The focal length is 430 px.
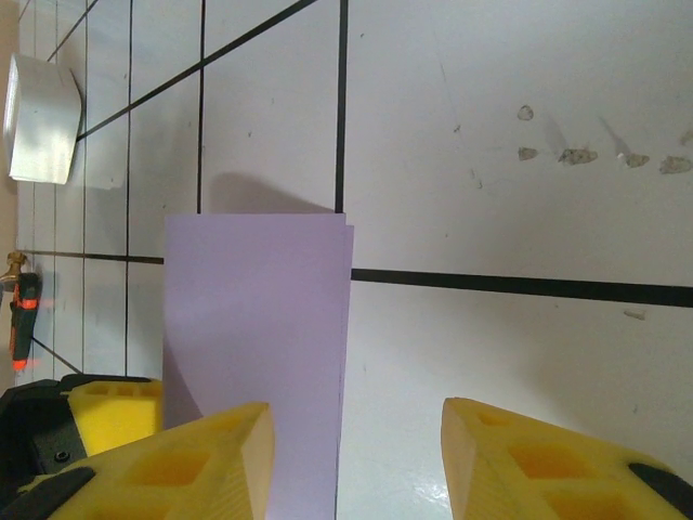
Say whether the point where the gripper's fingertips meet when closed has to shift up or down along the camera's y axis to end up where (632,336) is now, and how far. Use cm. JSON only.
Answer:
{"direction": "up", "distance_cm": 2.0}

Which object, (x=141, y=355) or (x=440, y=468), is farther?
(x=141, y=355)

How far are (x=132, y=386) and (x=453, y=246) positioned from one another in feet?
0.570

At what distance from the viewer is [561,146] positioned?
0.097 metres

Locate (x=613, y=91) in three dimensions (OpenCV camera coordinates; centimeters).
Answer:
(5.6, -3.6, 8.9)

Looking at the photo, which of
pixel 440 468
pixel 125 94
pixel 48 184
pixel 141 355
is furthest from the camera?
pixel 48 184

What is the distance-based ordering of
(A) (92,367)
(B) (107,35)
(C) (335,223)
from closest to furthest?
(C) (335,223) < (B) (107,35) < (A) (92,367)

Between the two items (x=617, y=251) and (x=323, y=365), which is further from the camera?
(x=323, y=365)

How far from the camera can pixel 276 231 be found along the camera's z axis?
156 millimetres

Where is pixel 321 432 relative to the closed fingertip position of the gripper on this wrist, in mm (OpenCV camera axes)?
(-11, 25, 58)

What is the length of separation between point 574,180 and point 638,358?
0.130ft

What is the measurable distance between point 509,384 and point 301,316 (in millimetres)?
76

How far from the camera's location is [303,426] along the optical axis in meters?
0.155

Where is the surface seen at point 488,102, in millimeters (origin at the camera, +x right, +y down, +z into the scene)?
(36, -41, 109)

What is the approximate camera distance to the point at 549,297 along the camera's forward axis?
0.098 m

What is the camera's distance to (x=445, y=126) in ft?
0.385

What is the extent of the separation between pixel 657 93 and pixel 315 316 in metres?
0.112

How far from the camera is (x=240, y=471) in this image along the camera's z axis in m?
0.070

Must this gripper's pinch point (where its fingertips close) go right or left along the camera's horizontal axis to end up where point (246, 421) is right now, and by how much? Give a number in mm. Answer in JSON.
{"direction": "left", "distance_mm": 21}

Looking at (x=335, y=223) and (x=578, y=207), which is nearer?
(x=578, y=207)

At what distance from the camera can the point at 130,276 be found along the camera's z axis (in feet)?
0.917

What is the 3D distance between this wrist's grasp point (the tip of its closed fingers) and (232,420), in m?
0.027

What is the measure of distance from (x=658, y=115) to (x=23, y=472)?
24.4cm

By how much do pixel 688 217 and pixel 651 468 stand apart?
0.048 meters

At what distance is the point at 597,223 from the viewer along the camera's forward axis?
9.2 centimetres

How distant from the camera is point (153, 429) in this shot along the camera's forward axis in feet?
0.654

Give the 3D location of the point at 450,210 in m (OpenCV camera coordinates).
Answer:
(0.028, -0.015, 0.116)
